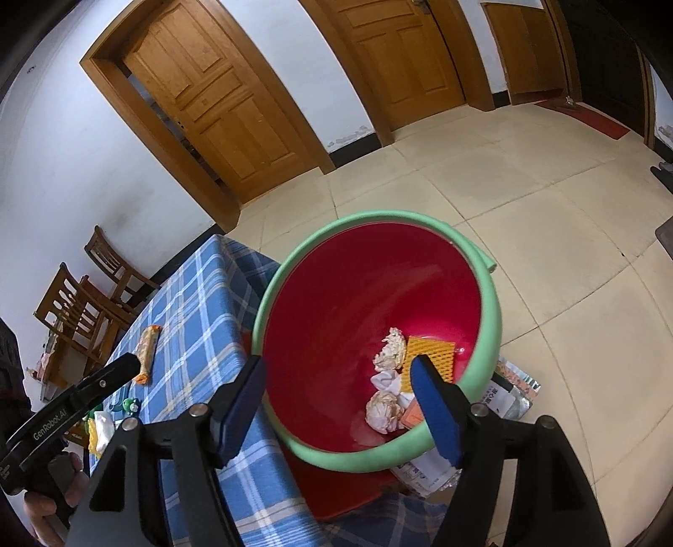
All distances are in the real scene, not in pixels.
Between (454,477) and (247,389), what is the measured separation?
0.362 metres

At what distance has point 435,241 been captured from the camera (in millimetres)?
233

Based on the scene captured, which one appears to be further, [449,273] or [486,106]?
[486,106]

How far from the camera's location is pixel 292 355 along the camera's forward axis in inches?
12.52

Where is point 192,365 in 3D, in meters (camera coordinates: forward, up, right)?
(0.245, -0.080, -0.159)

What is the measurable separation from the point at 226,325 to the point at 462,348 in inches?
13.33

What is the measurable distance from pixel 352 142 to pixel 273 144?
0.608m

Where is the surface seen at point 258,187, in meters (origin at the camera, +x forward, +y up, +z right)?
(1.950, 0.865, -0.657)

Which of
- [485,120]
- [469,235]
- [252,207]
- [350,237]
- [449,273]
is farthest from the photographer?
[252,207]

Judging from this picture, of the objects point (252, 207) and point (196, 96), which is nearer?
point (196, 96)

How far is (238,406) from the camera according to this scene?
7.8cm

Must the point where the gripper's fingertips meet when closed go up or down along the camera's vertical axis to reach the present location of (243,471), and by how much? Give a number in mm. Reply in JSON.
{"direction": "down", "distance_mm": 95}

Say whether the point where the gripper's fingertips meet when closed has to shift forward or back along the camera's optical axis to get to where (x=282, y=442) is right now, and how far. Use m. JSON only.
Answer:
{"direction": "forward", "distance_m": 0.048}

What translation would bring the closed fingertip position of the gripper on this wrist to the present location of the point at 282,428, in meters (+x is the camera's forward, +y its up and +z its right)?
(0.059, -0.076, -0.047)

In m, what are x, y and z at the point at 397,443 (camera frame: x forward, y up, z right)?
(0.133, -0.091, 0.036)

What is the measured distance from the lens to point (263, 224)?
165.7 centimetres

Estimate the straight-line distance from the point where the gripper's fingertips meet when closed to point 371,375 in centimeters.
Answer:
31.4

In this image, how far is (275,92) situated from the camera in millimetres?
1192

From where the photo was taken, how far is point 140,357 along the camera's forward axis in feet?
0.944

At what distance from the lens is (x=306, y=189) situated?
5.462 ft

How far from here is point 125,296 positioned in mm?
2102

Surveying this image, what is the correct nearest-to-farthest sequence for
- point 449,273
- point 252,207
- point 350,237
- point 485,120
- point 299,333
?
point 449,273, point 350,237, point 299,333, point 485,120, point 252,207

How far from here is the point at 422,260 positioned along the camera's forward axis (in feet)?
0.928

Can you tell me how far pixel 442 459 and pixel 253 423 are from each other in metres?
0.294

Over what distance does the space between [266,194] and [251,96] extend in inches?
33.02

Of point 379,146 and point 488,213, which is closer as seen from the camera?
point 488,213

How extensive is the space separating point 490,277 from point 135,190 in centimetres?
223.1
